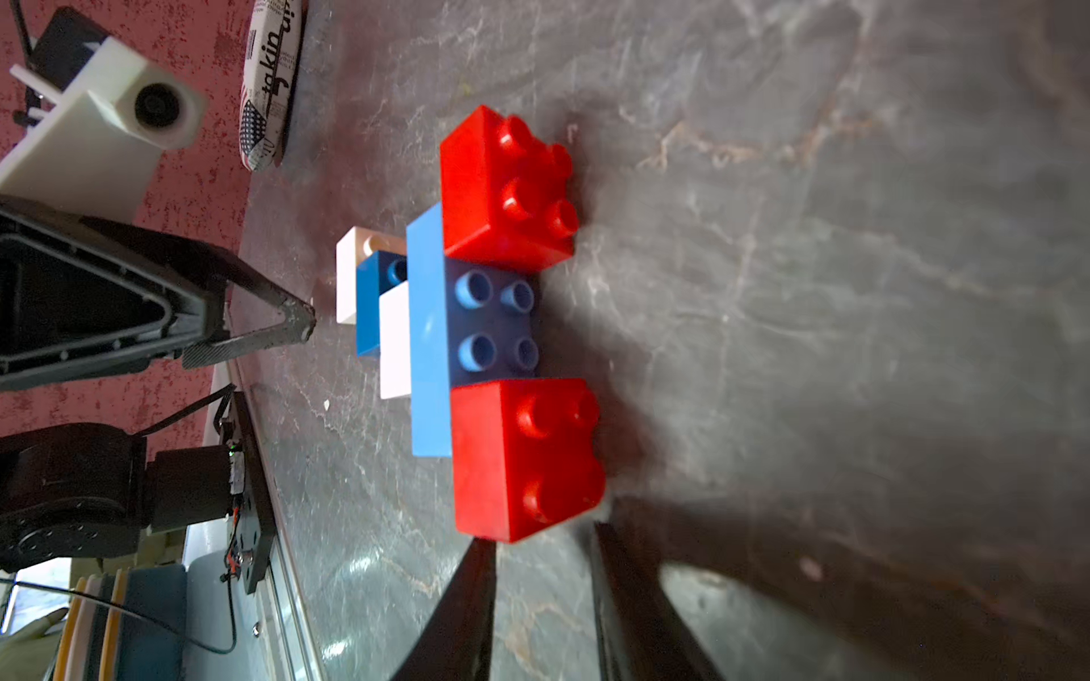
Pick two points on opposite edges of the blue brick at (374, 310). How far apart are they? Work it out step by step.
True size ≈ 3.6 cm
Opposite edges: (367, 355), (384, 251)
Apparent size = √((384 - 367)² + (355 - 251)²) = 105 px
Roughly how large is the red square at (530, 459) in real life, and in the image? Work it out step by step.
True size ≈ 3.4 cm
Opposite edges: (452, 463), (594, 456)
Apparent size = √((594 - 452)² + (463 - 456)²) = 142 px
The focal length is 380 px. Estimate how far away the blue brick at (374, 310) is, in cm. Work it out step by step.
Depth = focal length × true size / apparent size = 380 × 3.6 / 105 = 13.0 cm
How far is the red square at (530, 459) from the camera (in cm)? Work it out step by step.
Depth = focal length × true size / apparent size = 380 × 3.4 / 142 = 9.1 cm
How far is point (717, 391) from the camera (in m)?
0.08
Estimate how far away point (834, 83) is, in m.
0.07
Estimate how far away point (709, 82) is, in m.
0.09
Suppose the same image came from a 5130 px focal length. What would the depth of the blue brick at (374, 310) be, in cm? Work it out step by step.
Depth = focal length × true size / apparent size = 5130 × 3.6 / 105 = 175.9 cm
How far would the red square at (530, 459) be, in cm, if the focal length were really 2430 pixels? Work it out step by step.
Depth = focal length × true size / apparent size = 2430 × 3.4 / 142 = 58.2 cm
